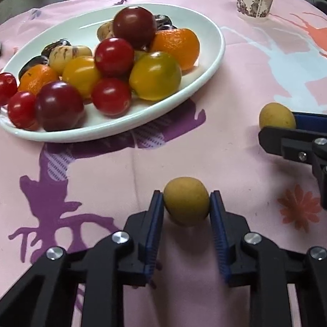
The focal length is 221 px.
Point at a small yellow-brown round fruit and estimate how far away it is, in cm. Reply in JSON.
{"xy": [186, 205], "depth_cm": 11.0}
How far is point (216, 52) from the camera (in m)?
0.186
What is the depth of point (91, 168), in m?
0.146
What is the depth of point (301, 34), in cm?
27.6
